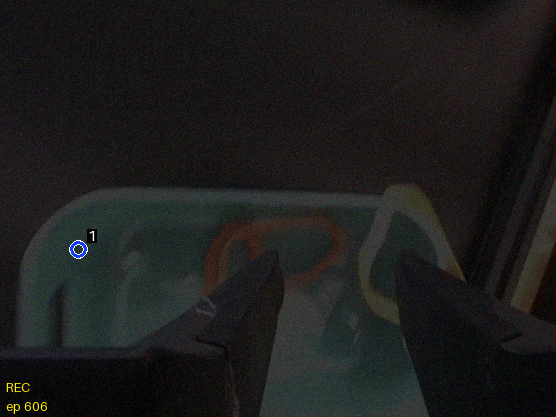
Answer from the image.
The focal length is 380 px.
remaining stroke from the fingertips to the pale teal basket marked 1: 66 mm
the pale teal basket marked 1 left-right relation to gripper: Left
